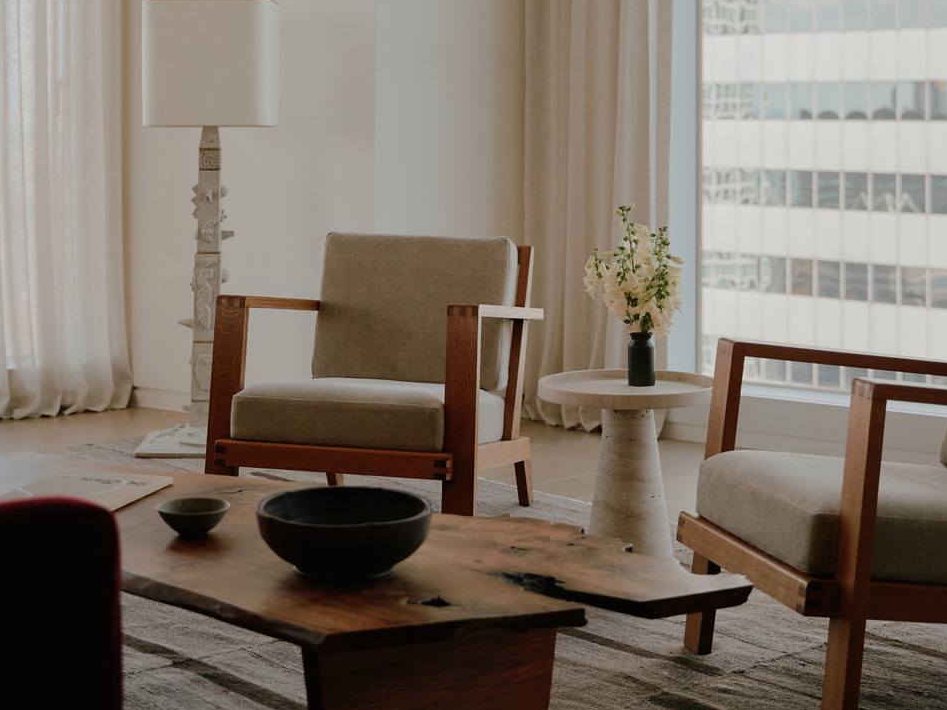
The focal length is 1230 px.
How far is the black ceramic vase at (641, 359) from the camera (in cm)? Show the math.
Opposite edges: (641, 332), (641, 387)
True size ≈ 13.3 cm
Size in the image = 387 - 332 = 55 px
Distance = focal length · true size / size in the image = 1230 · 13.3 / 55 = 297.4 cm
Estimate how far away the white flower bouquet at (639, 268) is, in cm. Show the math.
Opposite edges: (631, 203), (631, 333)
True size ≈ 31.5 cm
Size in the image = 333 - 203 = 130 px
Distance = focal length · true size / size in the image = 1230 · 31.5 / 130 = 298.0 cm
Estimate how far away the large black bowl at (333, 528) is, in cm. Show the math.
Opposite edges: (258, 530), (429, 530)
True size ≈ 20.7 cm
Size in the image = 429 - 258 = 171 px
Distance = focal length · true size / size in the image = 1230 · 20.7 / 171 = 148.9 cm
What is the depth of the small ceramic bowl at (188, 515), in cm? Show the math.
Opposite edges: (156, 509), (229, 505)
True size ≈ 10.4 cm
Size in the image = √((229 - 156)² + (509 - 505)²) = 73 px
Distance = focal length · true size / size in the image = 1230 · 10.4 / 73 = 175.2 cm
